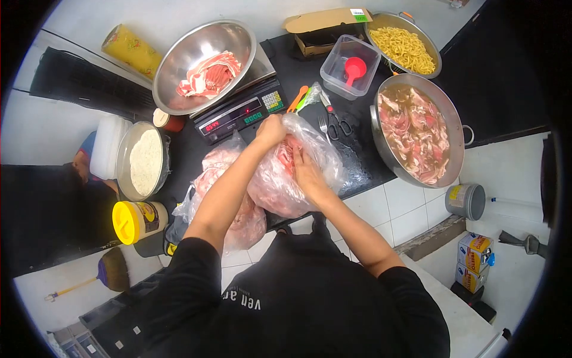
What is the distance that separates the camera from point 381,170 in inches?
23.19

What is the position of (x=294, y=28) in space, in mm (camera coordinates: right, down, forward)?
(58, -515, 455)

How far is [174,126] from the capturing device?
0.651 m

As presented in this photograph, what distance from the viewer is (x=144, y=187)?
0.681 metres

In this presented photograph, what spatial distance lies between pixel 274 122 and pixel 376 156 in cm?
41.6

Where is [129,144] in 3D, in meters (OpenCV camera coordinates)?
(-0.721, -0.182, 0.664)

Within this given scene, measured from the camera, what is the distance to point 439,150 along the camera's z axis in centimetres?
45.2

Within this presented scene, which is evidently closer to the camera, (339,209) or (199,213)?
(199,213)

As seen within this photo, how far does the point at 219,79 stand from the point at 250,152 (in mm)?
339

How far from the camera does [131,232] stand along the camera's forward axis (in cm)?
47.3

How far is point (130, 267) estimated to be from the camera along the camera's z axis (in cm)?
119.3

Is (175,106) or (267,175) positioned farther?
(175,106)

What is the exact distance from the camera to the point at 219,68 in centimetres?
49.1

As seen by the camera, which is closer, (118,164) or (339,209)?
(339,209)

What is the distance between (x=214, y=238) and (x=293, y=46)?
763 millimetres

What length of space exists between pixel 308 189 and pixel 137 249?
36.89 inches

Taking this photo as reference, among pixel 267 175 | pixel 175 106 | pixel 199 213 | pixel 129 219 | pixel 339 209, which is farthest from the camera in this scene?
pixel 175 106

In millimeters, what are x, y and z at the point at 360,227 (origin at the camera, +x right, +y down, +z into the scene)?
(170, 94, 340)

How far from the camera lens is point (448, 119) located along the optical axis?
42.7cm

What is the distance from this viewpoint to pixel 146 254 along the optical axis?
705 mm

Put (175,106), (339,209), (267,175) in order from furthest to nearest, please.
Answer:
(175,106)
(267,175)
(339,209)

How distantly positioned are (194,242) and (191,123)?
1.975 ft

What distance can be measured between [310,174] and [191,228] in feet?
0.906
